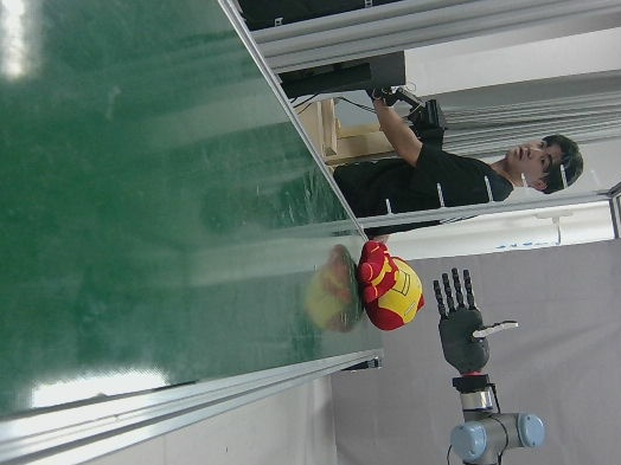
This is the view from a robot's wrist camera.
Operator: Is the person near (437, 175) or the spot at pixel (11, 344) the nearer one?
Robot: spot at pixel (11, 344)
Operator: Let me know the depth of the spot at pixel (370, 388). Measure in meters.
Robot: 1.75
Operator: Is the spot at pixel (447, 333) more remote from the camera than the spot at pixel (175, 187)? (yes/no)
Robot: Yes.
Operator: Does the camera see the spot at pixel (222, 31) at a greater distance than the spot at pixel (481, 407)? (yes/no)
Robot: No.
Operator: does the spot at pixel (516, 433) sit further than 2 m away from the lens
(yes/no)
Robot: No.
